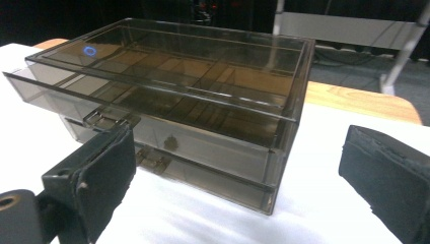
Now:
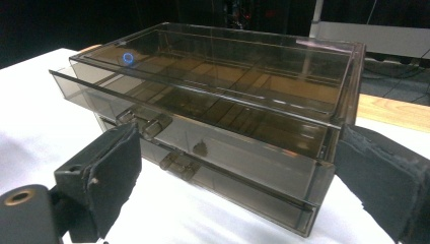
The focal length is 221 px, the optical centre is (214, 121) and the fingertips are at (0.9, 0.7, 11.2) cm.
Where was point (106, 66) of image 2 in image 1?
[67, 66]
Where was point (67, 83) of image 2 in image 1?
[25, 85]
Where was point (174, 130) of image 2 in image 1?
[144, 128]
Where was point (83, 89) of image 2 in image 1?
[44, 91]
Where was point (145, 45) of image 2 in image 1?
[108, 41]
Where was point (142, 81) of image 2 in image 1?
[107, 81]
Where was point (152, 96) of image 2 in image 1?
[118, 95]
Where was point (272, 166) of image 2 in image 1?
[236, 156]
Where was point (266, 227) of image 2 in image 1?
[235, 210]
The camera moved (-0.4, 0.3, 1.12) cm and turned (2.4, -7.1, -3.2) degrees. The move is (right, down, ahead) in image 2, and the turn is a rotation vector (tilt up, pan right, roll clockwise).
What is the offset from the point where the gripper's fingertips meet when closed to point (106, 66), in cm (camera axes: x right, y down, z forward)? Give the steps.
Match in image 1: (67, 66)
Lens distortion: small
With the camera's turn undone = (67, 66) rotated by (-2.4, 7.1, 3.2) degrees = (108, 72)
Parallax in y = 72 - 66 = 6 px, too small to triangulate
Depth ≈ 18.2 cm
Right of the camera = (x - centre x) · depth / focal length = (106 - 214) · 18.2 / 221 = -8.9 cm
Down from the camera = (y - centre y) · depth / focal length = (66 - 121) · 18.2 / 221 = -4.5 cm
From the fingertips = (right, down, depth) - fingertips = (-8.9, -4.5, 18.2) - (0.9, 0.7, 11.2) = (-9.8, -5.2, 7.0) cm
If I closed now, would that point be between the fingertips? no
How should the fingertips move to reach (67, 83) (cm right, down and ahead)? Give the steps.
Match in image 1: (25, 85)
Lens distortion: small
With the camera's turn undone = (25, 85) rotated by (-2.4, 7.1, 3.2) degrees = (71, 88)
Parallax in y = 88 - 83 = 5 px, too small to triangulate
Depth ≈ 18.5 cm
Right of the camera ≈ -12.5 cm
Down from the camera ≈ -3.2 cm
From the fingertips = (right, down, depth) - fingertips = (-12.5, -3.2, 18.5) - (0.9, 0.7, 11.2) = (-13.4, -3.9, 7.3) cm
If I closed now, would that point be between the fingertips? no
